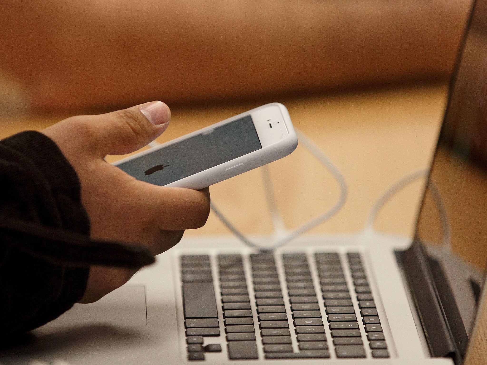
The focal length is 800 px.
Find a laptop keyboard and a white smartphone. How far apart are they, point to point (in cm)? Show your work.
Laptop keyboard: pixel (279, 309), depth ≈ 44.1 cm
White smartphone: pixel (217, 151), depth ≈ 43.8 cm
Difference across the image ≈ 9.4 cm
Depth difference = 44.1 - 43.8 = 0.3 cm
Straight-line distance = sqrt(difference across the image^2 + depth difference^2) = sqrt(9.4^2 + 0.3^2) = 9.4 cm
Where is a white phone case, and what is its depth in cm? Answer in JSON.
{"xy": [240, 161], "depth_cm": 42.6}
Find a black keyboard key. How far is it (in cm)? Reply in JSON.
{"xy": [300, 355], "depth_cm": 41.0}
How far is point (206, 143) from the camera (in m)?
0.447
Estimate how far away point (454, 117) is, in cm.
48.4
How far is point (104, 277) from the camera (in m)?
0.400
